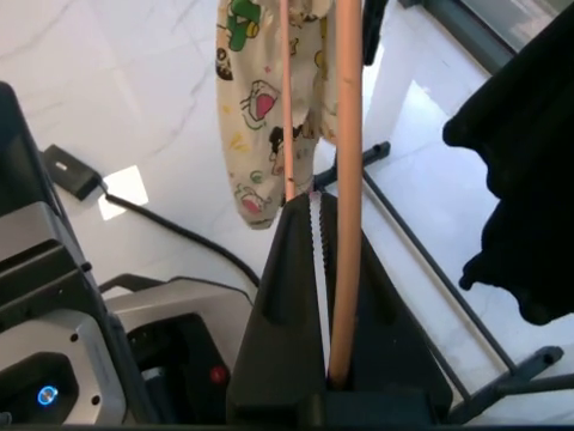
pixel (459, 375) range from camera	996 millimetres
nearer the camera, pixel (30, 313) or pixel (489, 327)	pixel (30, 313)
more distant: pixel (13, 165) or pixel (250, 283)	pixel (250, 283)
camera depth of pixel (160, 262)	1130 millimetres
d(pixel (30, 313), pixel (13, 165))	167 millimetres
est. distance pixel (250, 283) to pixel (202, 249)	180 millimetres
